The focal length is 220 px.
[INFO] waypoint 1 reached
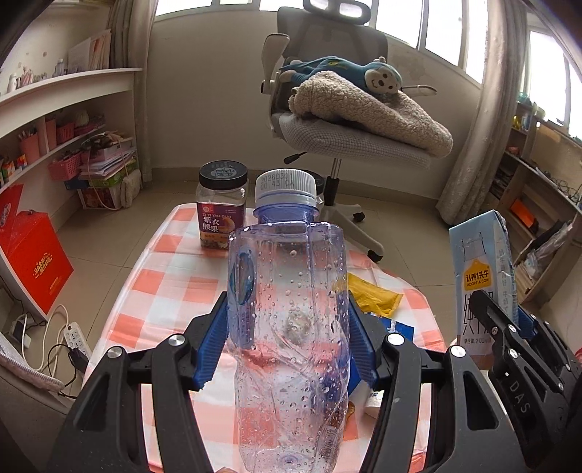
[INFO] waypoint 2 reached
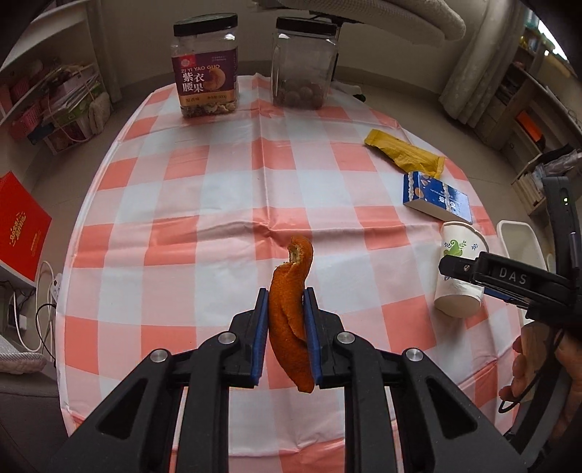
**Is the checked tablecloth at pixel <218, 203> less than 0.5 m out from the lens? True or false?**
true

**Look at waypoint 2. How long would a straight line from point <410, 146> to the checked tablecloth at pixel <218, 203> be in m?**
0.287

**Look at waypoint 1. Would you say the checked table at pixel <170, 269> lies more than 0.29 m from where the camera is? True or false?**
true

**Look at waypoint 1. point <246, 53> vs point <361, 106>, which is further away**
point <246, 53>

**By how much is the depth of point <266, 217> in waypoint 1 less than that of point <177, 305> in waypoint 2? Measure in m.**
0.068

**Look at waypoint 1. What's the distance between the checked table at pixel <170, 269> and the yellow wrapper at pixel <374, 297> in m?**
0.397

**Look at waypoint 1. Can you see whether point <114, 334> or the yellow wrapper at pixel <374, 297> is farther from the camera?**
yellow wrapper at pixel <374, 297>

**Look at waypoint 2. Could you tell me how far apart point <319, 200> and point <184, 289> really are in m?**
0.162

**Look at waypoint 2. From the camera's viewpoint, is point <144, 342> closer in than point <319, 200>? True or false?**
true

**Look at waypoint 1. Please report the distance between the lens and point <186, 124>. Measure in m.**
1.054

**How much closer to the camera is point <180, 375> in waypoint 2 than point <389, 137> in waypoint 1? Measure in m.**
0.448

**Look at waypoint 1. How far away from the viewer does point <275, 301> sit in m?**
0.085

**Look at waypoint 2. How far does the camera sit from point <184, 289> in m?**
0.180

